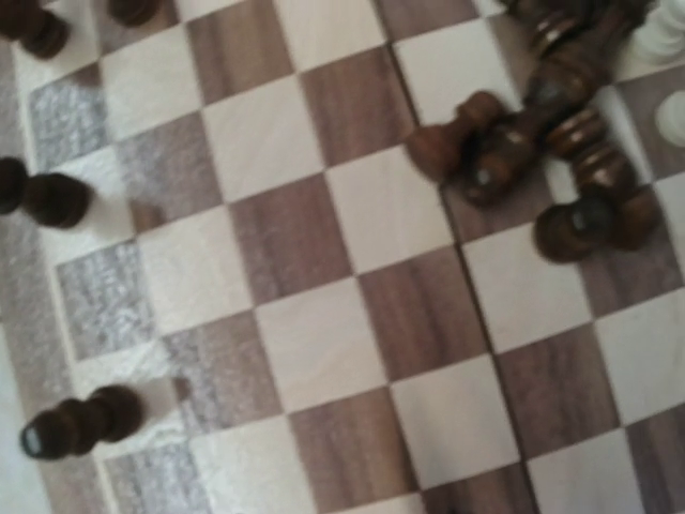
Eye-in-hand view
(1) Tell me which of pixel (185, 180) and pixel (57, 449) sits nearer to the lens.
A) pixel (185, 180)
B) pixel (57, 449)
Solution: B
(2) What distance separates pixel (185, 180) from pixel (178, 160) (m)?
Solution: 0.007 m
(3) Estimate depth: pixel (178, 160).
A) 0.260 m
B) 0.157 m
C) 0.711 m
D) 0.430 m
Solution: B
